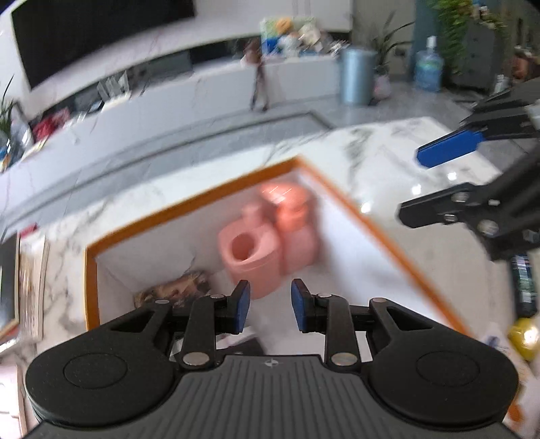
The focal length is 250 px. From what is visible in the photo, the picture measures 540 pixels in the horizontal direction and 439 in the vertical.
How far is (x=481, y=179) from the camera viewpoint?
1.197 ft

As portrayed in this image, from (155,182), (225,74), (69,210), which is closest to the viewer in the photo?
(155,182)

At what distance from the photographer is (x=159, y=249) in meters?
0.227

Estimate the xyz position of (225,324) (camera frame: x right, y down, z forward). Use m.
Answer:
(-0.017, 0.039, 0.091)

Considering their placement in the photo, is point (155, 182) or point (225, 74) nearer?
point (155, 182)

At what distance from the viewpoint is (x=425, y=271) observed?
260mm

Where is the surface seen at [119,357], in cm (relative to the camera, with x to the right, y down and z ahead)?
(-4.1, 3.7, 5.3)

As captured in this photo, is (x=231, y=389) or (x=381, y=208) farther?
(x=381, y=208)

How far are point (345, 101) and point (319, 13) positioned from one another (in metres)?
0.720

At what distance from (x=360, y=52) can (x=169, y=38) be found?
1.161 metres

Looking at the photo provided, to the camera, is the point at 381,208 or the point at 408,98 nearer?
the point at 381,208

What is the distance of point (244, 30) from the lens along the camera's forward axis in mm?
1260

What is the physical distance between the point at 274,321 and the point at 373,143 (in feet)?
1.262

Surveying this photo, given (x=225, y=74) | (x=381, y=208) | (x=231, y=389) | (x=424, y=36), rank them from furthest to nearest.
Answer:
(x=424, y=36)
(x=225, y=74)
(x=381, y=208)
(x=231, y=389)

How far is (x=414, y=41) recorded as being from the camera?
1.546 metres

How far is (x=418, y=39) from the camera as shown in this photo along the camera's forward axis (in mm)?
1522

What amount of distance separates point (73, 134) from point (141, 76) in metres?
0.561

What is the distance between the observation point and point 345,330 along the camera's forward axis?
0.239ft

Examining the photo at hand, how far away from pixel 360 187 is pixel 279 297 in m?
0.213

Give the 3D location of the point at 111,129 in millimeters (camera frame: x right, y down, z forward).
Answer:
(-940, -562, 1199)

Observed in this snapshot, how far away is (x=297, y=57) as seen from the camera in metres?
1.368

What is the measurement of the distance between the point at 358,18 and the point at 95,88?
6.345 feet

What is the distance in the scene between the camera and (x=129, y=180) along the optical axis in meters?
1.114
